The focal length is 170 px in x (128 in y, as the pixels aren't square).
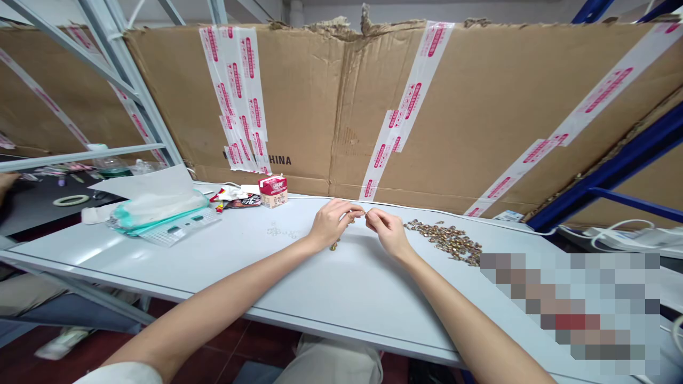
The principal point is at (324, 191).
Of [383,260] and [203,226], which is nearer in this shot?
[383,260]

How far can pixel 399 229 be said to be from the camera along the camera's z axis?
26.6 centimetres

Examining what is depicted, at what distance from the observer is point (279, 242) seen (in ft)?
1.167

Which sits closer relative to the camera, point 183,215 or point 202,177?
point 183,215

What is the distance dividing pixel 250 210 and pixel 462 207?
2.025 ft

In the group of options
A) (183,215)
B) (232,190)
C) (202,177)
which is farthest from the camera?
(202,177)

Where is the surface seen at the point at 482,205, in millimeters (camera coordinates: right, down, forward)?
(462, 55, 488)

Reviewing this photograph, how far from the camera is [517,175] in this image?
1.373 ft

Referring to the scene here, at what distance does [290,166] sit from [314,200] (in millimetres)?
153

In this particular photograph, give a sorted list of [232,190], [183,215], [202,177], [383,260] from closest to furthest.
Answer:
[383,260] → [183,215] → [232,190] → [202,177]

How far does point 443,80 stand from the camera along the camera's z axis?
0.323 meters

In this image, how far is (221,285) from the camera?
21.9cm

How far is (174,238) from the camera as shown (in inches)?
12.84

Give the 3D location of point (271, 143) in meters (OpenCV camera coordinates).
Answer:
(-0.151, -0.178, 0.469)

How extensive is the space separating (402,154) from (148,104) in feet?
2.263

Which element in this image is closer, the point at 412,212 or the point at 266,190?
the point at 266,190

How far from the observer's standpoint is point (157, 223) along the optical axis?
13.26 inches

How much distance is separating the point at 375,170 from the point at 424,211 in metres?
0.221

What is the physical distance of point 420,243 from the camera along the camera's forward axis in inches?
14.77

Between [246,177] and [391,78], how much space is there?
52.2cm

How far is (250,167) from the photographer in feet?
1.759

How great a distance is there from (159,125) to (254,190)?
35.4cm

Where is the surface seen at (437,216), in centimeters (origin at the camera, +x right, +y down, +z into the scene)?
(32.0, 9.5, 47.5)
